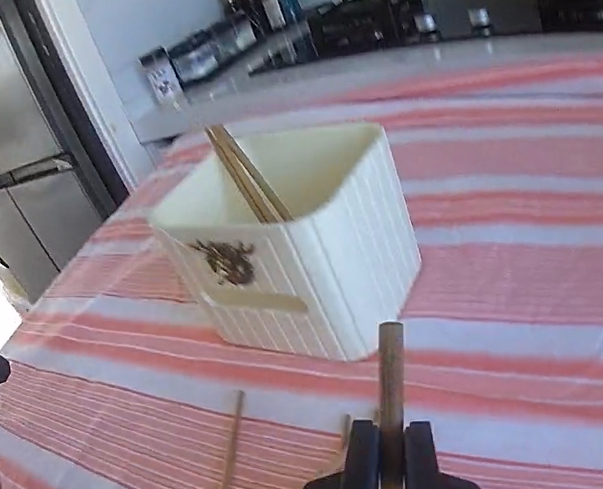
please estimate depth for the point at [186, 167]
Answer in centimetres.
80.6 cm.

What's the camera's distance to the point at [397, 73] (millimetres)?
683 mm.

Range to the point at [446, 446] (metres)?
0.280 m.

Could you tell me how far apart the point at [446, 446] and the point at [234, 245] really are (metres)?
0.184 m.

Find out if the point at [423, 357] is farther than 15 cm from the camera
Yes.

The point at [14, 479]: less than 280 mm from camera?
No.

